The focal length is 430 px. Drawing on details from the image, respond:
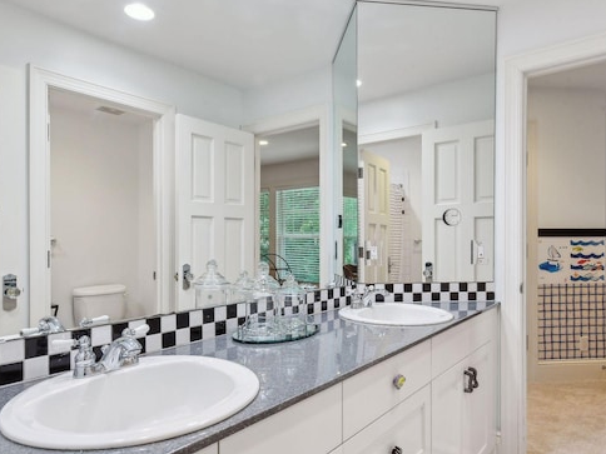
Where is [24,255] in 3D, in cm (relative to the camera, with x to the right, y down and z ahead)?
(-67, 7, 104)

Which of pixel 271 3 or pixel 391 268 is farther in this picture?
pixel 391 268

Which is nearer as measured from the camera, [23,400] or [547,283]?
[23,400]

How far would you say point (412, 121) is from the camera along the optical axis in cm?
228

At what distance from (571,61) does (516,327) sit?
129 centimetres

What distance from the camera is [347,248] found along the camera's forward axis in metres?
2.21

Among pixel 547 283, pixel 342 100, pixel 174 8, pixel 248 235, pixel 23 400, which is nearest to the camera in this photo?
pixel 23 400

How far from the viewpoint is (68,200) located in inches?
43.8

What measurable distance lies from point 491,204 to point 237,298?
1.43 metres

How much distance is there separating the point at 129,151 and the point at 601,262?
3.59m

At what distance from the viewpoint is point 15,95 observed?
3.36 ft

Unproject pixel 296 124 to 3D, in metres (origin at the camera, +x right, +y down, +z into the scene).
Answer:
(-0.03, -0.44, 1.88)

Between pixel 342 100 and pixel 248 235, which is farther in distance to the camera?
pixel 342 100

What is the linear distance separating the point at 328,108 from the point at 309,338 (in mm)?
1114

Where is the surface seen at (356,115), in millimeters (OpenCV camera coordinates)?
(275, -573, 2242)

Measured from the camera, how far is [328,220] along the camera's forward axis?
6.81 ft

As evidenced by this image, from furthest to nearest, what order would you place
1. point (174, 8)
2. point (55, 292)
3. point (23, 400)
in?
point (174, 8) > point (55, 292) > point (23, 400)

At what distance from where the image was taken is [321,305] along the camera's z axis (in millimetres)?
1960

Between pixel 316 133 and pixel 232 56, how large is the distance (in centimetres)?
53

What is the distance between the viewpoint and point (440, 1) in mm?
2218

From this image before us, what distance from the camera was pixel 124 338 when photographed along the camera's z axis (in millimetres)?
1068

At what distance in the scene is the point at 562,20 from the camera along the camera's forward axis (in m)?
2.05

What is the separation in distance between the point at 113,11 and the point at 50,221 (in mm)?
615
